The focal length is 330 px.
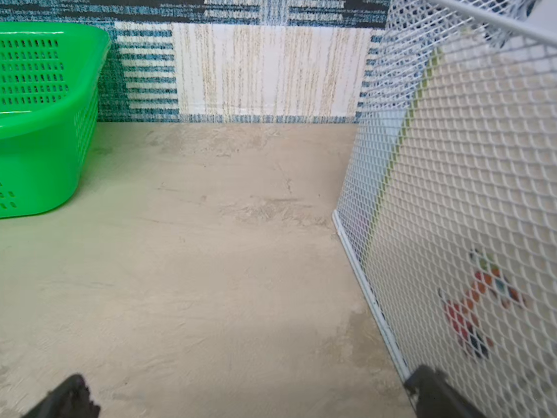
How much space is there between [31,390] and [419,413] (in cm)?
20.3

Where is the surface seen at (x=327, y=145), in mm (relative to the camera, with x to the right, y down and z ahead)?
(58, -73, 419)

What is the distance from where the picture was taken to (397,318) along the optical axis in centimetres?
21.3

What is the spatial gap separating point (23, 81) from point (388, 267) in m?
0.44

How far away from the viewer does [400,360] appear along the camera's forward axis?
209mm

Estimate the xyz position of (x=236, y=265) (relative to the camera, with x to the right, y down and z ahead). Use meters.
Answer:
(-0.034, 0.041, 0.264)

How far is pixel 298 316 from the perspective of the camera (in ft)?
0.77

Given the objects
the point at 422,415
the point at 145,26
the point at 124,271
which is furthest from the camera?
the point at 145,26

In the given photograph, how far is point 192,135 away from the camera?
41.1cm

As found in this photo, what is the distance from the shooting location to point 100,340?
206 millimetres

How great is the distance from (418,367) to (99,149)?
364mm

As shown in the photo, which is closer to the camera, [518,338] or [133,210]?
[518,338]

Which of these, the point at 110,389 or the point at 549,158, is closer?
the point at 549,158

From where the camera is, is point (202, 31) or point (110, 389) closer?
point (110, 389)

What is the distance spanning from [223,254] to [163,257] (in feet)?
0.16

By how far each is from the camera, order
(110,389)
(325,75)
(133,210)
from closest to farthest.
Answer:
(110,389) < (133,210) < (325,75)

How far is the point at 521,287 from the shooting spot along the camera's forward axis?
0.417 feet

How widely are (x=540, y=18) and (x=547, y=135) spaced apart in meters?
0.08

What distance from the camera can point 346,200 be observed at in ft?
0.95

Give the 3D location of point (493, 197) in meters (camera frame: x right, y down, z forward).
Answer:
(0.083, -0.004, 0.138)

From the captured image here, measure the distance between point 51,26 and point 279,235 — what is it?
34.7 centimetres

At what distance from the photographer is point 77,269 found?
24.4 cm

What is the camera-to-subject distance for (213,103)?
0.47 meters
